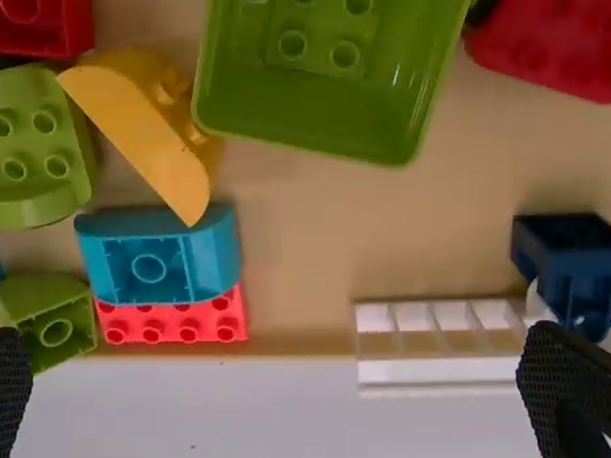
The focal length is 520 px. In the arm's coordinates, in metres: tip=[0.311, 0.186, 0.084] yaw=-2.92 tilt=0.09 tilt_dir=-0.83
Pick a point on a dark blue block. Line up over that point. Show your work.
Dark blue block: at (578, 268)
Going straight down, the gripper lands at: (288, 152)
Offset right in the picture ≈ 0.099 m
Offset up in the picture ≈ -0.029 m
Picture right, in the arm's axes = (cos(yaw), sin(yaw)) = (cos(-2.92), sin(-2.92)) = (-0.976, -0.220)
Picture up, in the arm's axes = (-sin(yaw), cos(yaw)) = (0.220, -0.976)
Move = offset right · picture right + offset up · picture up = 0.099 · (-0.976, -0.220) + (-0.029) · (0.220, -0.976) = (-0.103, 0.007) m
Target = tip + move = (0.311, 0.186) + (-0.103, 0.007) = (0.208, 0.193) m
Distance to move = √((-0.103)² + 0.007²) = 0.103 m
Lined up already (within 0.02 m)? 0.103 ≥ 0.02, so no
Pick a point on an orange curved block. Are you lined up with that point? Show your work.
Orange curved block: at (151, 129)
Going straight down, the gripper lands at: (288, 152)
Offset right in the picture ≈ -0.042 m
Offset up in the picture ≈ 0.019 m
Picture right, in the arm's axes = (cos(yaw), sin(yaw)) = (cos(-2.92), sin(-2.92)) = (-0.976, -0.220)
Picture up, in the arm's axes = (-sin(yaw), cos(yaw)) = (0.220, -0.976)
Move = offset right · picture right + offset up · picture up = -0.042 · (-0.976, -0.220) + 0.019 · (0.220, -0.976) = (0.045, -0.009) m
Target = tip + move = (0.311, 0.186) + (0.045, -0.009) = (0.356, 0.177) m
Distance to move = √(0.045² + (-0.009)²) = 0.046 m
Lined up (within 0.02 m)? 0.046 ≥ 0.02, so no
